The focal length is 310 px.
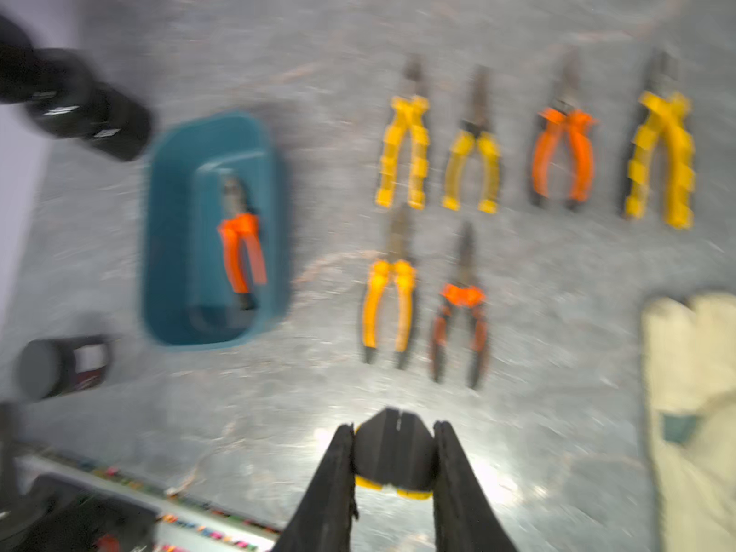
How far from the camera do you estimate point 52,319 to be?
486mm

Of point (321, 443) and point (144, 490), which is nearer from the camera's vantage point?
point (321, 443)

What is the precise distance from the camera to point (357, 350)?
35.7cm

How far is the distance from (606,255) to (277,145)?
409 mm

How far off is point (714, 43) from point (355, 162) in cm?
40.1

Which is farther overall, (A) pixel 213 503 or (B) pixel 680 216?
(A) pixel 213 503

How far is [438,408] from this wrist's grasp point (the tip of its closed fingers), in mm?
253

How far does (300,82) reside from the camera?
1.390 feet

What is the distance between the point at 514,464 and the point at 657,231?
10.21 inches

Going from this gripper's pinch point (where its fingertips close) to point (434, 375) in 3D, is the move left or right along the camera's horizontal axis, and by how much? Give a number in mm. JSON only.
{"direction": "right", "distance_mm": 65}

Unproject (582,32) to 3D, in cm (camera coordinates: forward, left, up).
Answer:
(33.2, -24.6, 26.1)

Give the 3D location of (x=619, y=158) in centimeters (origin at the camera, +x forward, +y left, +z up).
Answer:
(30.6, -26.6, 11.6)

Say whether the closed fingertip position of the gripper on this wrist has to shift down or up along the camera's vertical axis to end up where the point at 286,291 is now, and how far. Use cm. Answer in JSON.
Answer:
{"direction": "up", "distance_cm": 3.2}

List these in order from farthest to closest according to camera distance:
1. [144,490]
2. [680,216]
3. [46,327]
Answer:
[46,327] → [144,490] → [680,216]

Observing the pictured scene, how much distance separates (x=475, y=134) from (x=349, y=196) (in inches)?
6.36

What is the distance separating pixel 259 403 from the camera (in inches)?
15.02

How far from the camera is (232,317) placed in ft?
1.318

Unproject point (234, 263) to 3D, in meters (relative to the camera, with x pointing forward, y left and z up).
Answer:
(0.396, 0.164, 0.015)

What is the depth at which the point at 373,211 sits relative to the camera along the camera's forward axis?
1.220 feet

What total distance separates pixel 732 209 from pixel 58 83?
2.372 feet

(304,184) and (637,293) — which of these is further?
(304,184)

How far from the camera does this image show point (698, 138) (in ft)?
0.946

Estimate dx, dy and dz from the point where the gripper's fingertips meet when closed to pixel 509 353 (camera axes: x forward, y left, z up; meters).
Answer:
(0.216, -0.140, -0.026)

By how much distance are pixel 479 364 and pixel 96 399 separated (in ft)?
1.653

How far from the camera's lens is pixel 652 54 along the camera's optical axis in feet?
1.015

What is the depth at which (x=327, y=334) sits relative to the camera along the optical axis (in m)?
0.369

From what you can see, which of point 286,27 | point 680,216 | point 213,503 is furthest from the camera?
point 286,27
